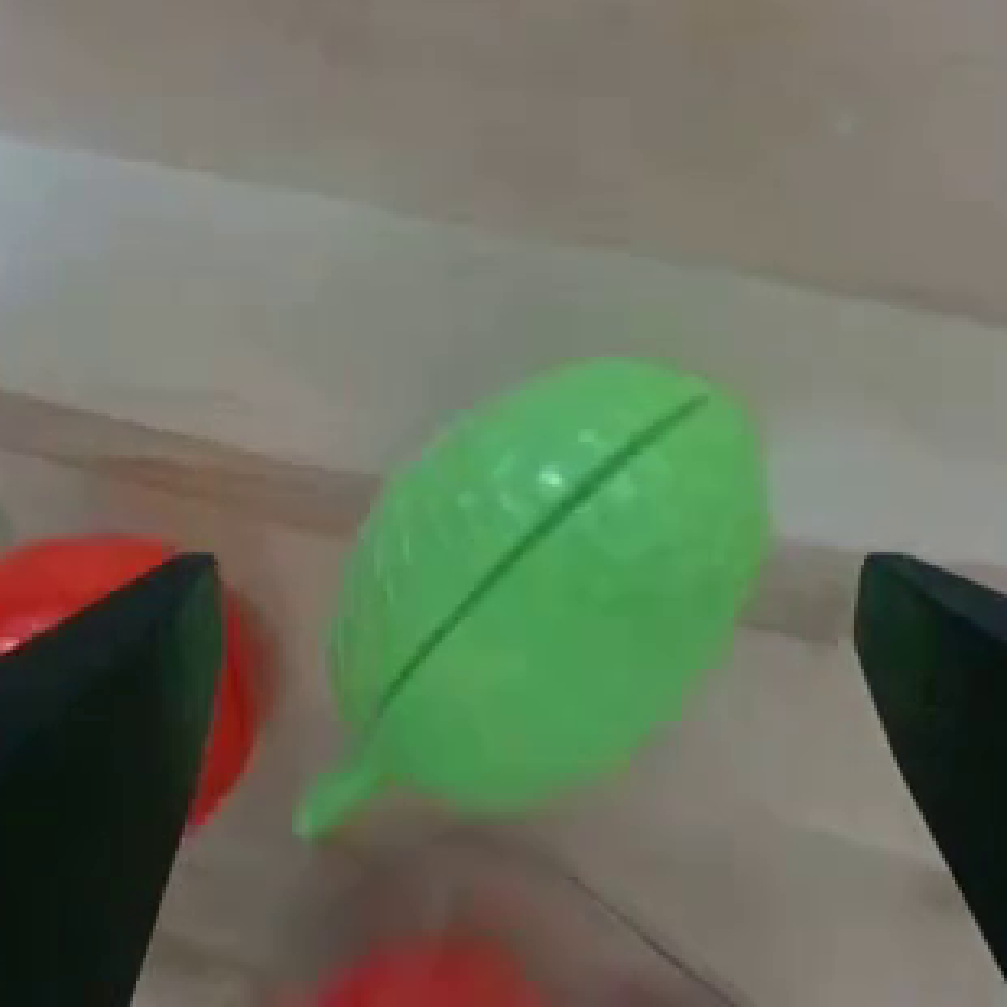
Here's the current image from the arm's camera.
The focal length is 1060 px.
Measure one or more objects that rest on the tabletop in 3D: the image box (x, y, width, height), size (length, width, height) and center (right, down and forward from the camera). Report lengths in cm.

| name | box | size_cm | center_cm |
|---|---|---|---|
| green plastic lemon | [296, 361, 471, 477] | [6.7, 5.0, 4.5] | [0.7, 1.1, 15.0] |

